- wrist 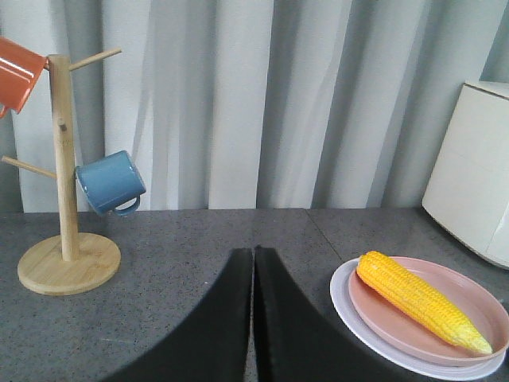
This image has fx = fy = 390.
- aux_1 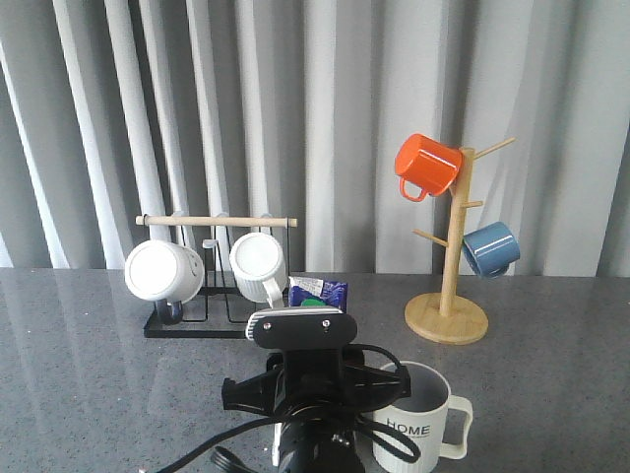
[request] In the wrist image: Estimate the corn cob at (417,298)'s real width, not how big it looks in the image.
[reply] 5.0 cm
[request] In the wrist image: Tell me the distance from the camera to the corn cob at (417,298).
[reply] 50.2 cm
